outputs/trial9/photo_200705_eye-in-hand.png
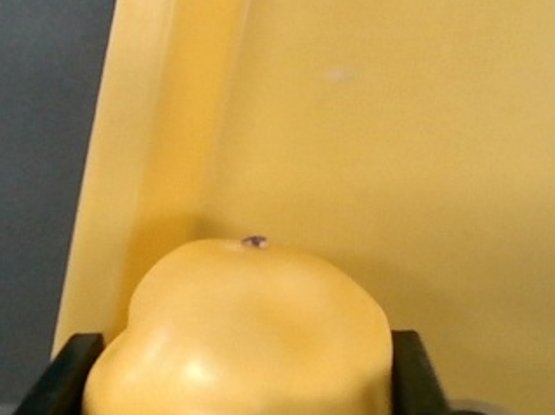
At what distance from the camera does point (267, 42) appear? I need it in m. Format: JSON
{"answer_m": 0.173}
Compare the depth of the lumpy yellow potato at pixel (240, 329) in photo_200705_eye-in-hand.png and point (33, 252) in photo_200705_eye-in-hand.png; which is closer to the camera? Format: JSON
{"answer": "lumpy yellow potato at pixel (240, 329) in photo_200705_eye-in-hand.png"}
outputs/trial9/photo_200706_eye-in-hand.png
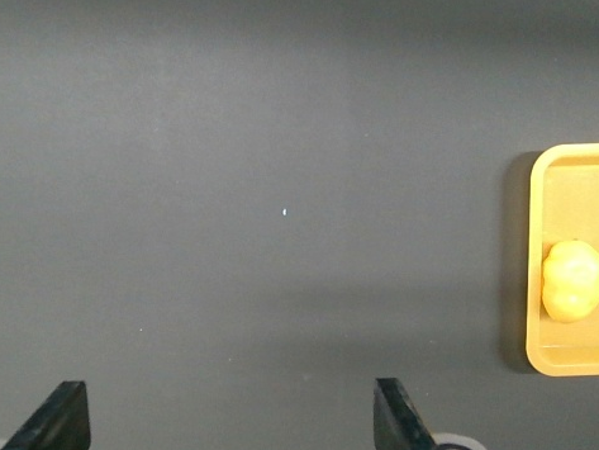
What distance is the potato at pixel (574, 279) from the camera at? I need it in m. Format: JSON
{"answer_m": 0.548}
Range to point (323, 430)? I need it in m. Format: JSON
{"answer_m": 0.600}
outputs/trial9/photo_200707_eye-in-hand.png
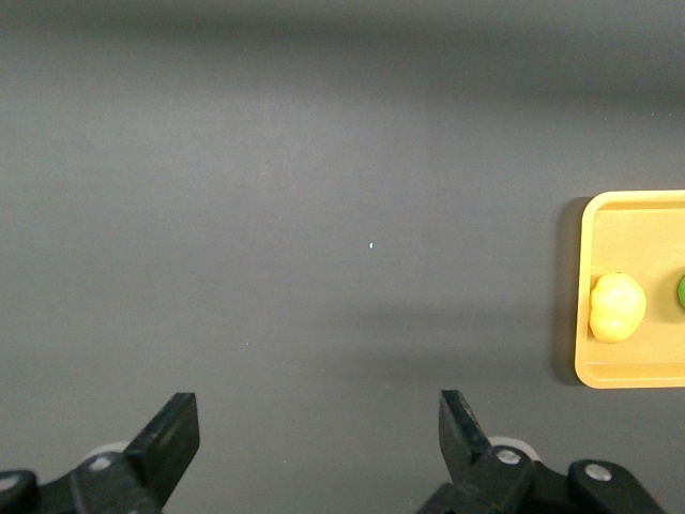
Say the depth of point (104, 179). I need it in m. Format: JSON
{"answer_m": 0.548}
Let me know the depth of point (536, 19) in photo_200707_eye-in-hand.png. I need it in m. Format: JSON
{"answer_m": 0.525}
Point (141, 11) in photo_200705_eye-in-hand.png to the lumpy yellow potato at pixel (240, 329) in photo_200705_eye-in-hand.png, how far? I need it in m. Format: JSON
{"answer_m": 0.073}
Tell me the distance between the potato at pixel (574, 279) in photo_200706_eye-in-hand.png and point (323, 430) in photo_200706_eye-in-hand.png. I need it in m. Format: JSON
{"answer_m": 0.332}
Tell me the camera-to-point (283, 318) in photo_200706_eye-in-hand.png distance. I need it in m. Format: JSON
{"answer_m": 0.580}
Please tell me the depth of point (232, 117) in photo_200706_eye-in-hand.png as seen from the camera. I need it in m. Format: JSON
{"answer_m": 0.550}
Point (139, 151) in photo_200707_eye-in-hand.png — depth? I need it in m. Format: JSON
{"answer_m": 0.543}
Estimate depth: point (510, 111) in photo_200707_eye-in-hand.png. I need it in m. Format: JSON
{"answer_m": 0.539}
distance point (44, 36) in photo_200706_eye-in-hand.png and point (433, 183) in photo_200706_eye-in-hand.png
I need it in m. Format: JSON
{"answer_m": 0.469}
